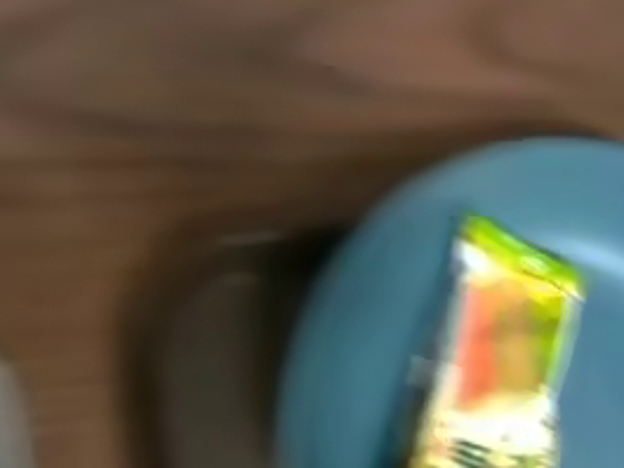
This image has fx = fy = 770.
The range from the camera to pixel (314, 179) is 29.5 centimeters.
The distance from the camera to pixel (314, 203) comes out to 29.2 centimeters.
From where the picture was taken, pixel (36, 19) is about 30.3 centimeters away.
In this image, the depth of pixel (262, 43) is roughly 31.2 centimeters.
The estimated depth of pixel (133, 234) from the camera is 28.0 centimeters.
Measured in 3D, the distance from pixel (314, 179) to pixel (457, 431) is 10.9 centimeters.
